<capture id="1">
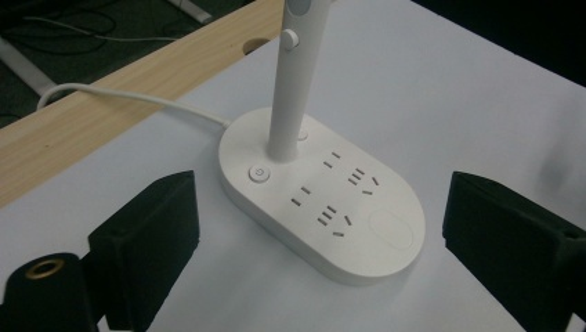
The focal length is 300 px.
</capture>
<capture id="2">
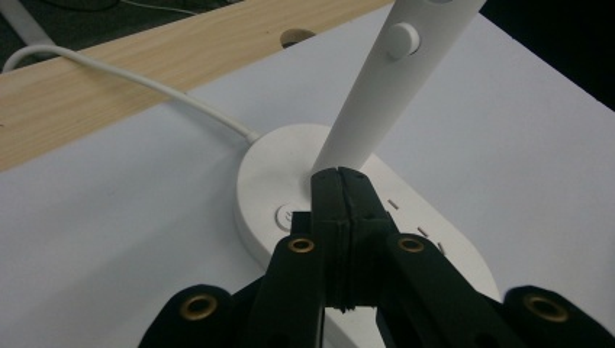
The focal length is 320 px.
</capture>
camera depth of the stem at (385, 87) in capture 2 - 10.8 cm
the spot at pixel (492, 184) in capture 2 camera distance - 26.9 cm
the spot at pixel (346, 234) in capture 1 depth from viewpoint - 21.5 cm
